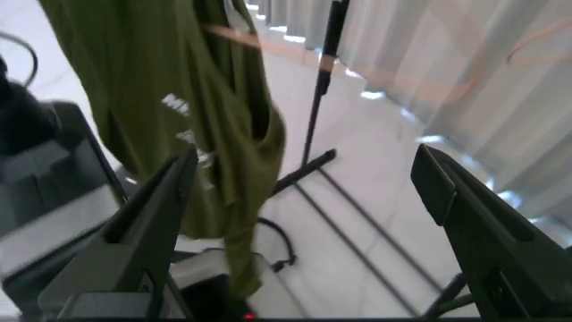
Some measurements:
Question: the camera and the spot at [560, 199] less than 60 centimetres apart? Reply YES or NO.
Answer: NO

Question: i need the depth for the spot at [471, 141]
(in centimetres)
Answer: 139.3 centimetres

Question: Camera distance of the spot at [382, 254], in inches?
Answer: 43.6 inches

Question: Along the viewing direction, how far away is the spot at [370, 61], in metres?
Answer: 1.635 metres

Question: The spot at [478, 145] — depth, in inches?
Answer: 53.8 inches

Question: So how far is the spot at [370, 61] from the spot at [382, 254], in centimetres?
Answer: 107.3 centimetres

